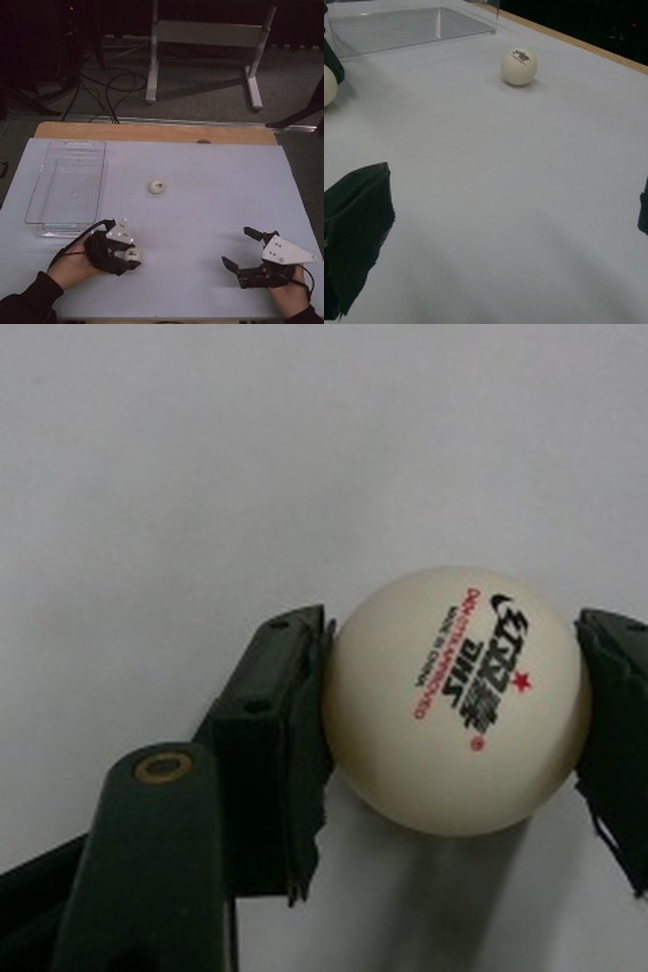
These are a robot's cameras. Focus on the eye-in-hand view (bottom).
(1) For this photo, is the white ping-pong ball at 454,699 or pixel 540,944 closer to the camera?
Solution: the white ping-pong ball at 454,699
(2) Find the depth of pixel 487,679. [cm] A rough figure will do. Say it as you would aloud.
Solution: seven centimetres
(3) Are the camera and pixel 222,599 separated by more than 9.5 centimetres? (yes/no)
Solution: yes
(4) camera to pixel 613,505 distance pls
[cm] A rough figure will do. Say it as you would aloud.
Solution: thirteen centimetres
(5) Which is farther out, pixel 27,843 or pixel 360,414?
Solution: pixel 360,414
(6) Range to pixel 22,543 in cm? A rough figure will do. Say it as you would aloud.
Solution: thirteen centimetres
